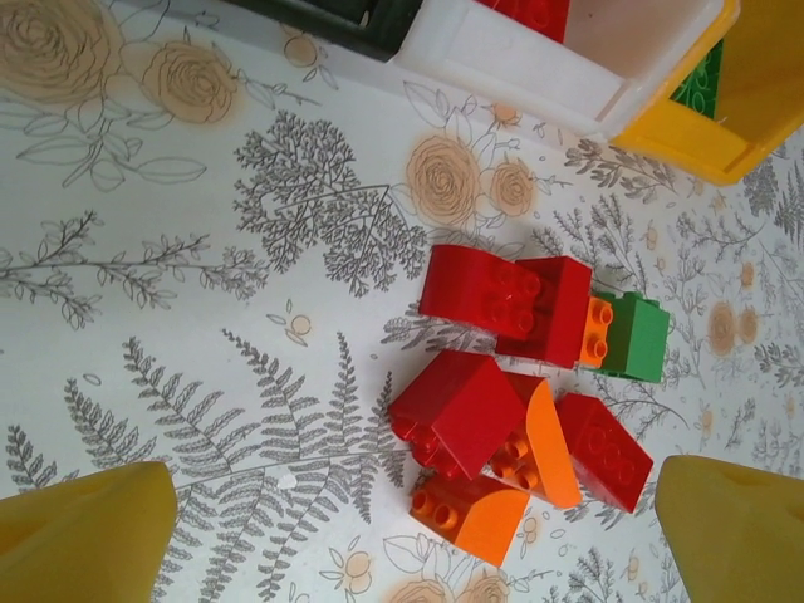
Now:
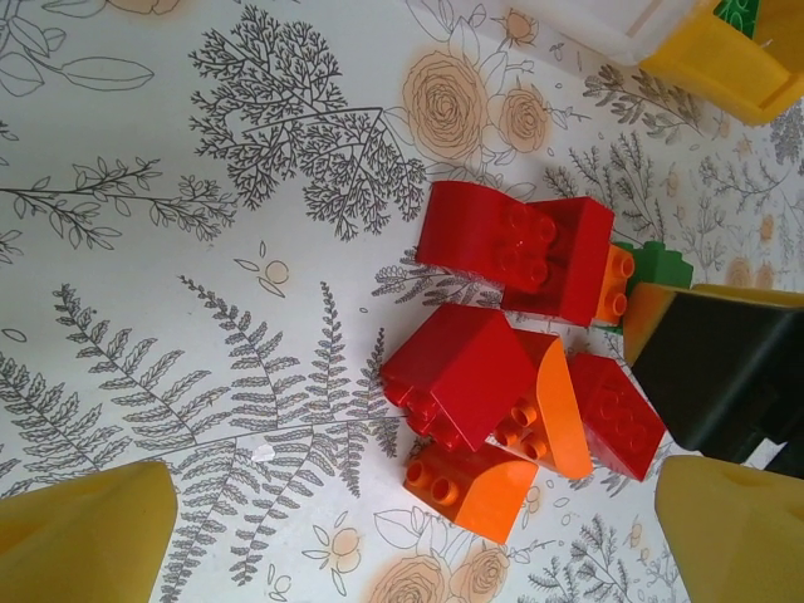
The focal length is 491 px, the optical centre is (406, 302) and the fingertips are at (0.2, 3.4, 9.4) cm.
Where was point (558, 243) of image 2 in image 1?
[543, 295]
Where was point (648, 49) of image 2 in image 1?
[616, 130]
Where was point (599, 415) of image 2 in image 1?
[588, 449]
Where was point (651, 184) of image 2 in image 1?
[631, 239]
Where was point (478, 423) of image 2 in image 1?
[474, 455]
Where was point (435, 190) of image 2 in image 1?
[434, 252]
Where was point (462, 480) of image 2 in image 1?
[461, 507]
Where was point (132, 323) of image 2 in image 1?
[183, 369]
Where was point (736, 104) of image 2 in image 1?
[701, 169]
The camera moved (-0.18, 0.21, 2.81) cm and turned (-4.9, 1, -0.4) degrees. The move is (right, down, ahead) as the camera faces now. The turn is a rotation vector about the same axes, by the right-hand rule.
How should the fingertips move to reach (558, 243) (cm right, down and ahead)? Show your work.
Same point in image 1: (543, 295)
Lens distortion: small
Without the rotation = (543, 295) rotated by (4.9, -1, 0.4) degrees = (535, 254)
Shift in x = 535 - 558 = -23 px
Pixels from centre = 535 - 406 = 129 px
Depth = (focal length · move right - pixels from centre · move ahead) / shift = (491 · (-0.18) - 129 · 2.81) / (-23) = (-88.38 - 362.49) / (-23) = -450.87 / (-23) = 19.6 cm
Right of the camera = (x - centre x) · depth / focal length = (558 - 406) · 19.6 / 491 = 6.1 cm
Down from the camera = (y - centre y) · depth / focal length = (243 - 302) · 19.6 / 491 = -2.4 cm
From the fingertips = (right, down, depth) - fingertips = (6.1, -2.4, 19.6) - (0.2, 3.4, 9.4) = (5.9, -5.8, 10.2) cm
If I closed now, would that point be between the fingertips? no
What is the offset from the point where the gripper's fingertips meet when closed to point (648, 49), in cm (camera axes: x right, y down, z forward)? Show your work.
Same point in image 1: (616, 130)
Lens distortion: small
Without the rotation = (616, 130) rotated by (4.9, -1, 0.4) degrees = (614, 84)
Shift in y = 84 - 49 = 35 px
Pixels from centre = 84 - 302 = -218 px
Depth = (focal length · move down - pixels from centre · move ahead) / shift = (491 · 0.21 - (-218) · 2.81) / 35 = (103.11 - (-612.58)) / 35 = 715.69 / 35 = 20.4 cm
Right of the camera ≈ 10.2 cm
Down from the camera ≈ -10.6 cm
From the fingertips = (right, down, depth) - fingertips = (10.2, -10.6, 20.4) - (0.2, 3.4, 9.4) = (10.0, -14.0, 11.0) cm
If I closed now, would that point be between the fingertips? no
